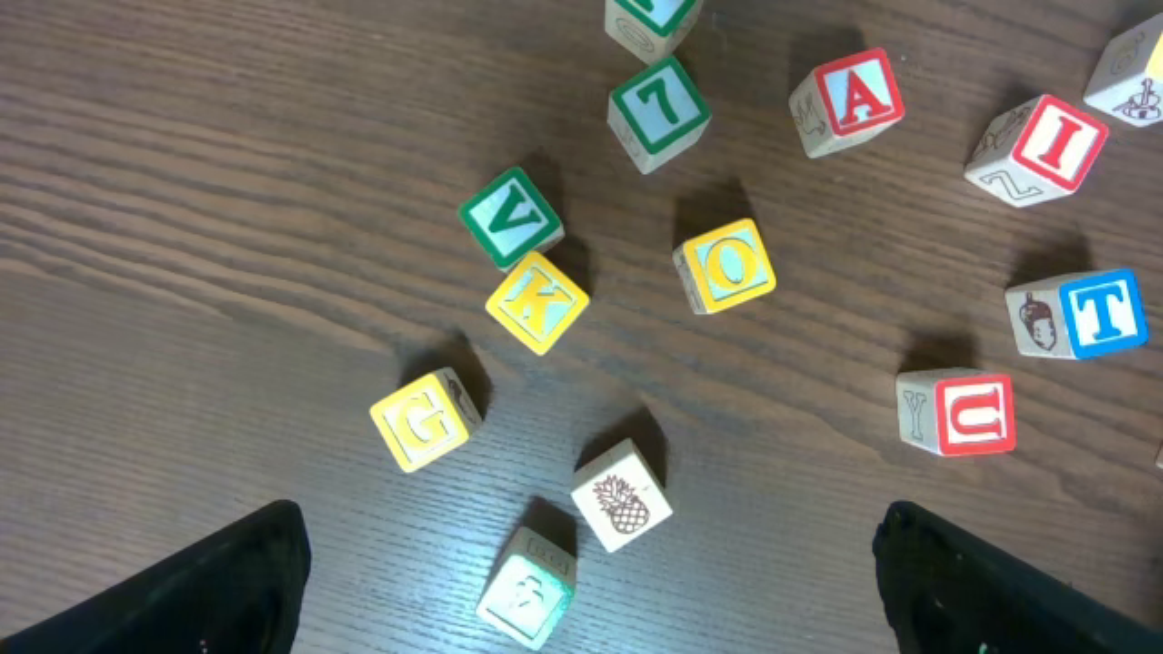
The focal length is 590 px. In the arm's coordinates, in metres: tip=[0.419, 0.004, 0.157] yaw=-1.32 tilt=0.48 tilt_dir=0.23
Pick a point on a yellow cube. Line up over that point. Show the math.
Yellow cube: at (538, 300)
Where the gripper would land: (578, 412)
Error right in the picture ~ -0.016 m
Error up in the picture ~ 0.046 m
Picture right, in the arm's axes = (cos(yaw), sin(yaw)) = (cos(-1.32), sin(-1.32)) = (0.248, -0.969)
Picture up, in the arm's axes = (-sin(yaw), cos(yaw)) = (0.969, 0.248)
Move = error right * picture right + error up * picture up = -0.016 * (0.248, -0.969) + 0.046 * (0.969, 0.248) = (0.041, 0.027) m
New position = tip + move = (0.419, 0.004) + (0.041, 0.027) = (0.460, 0.031) m
Distance to move = sqrt(0.041**2 + 0.027**2) = 0.049 m
Lined up to begin with (within 0.02 m)? 0.049 >= 0.02, so no
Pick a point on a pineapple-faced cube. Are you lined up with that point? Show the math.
Pineapple-faced cube: at (620, 498)
Where the gripper would land: (578, 412)
Error right in the picture ~ 0.016 m
Error up in the picture ~ -0.030 m
Picture right, in the arm's axes = (cos(yaw), sin(yaw)) = (cos(-1.32), sin(-1.32)) = (0.248, -0.969)
Picture up, in the arm's axes = (-sin(yaw), cos(yaw)) = (0.969, 0.248)
Move = error right * picture right + error up * picture up = 0.016 * (0.248, -0.969) + (-0.030) * (0.969, 0.248) = (-0.025, -0.023) m
New position = tip + move = (0.419, 0.004) + (-0.025, -0.023) = (0.394, -0.019) m
Distance to move = sqrt((-0.025)**2 + (-0.023)**2) = 0.034 m
Lined up (within 0.02 m)? 0.034 >= 0.02, so no
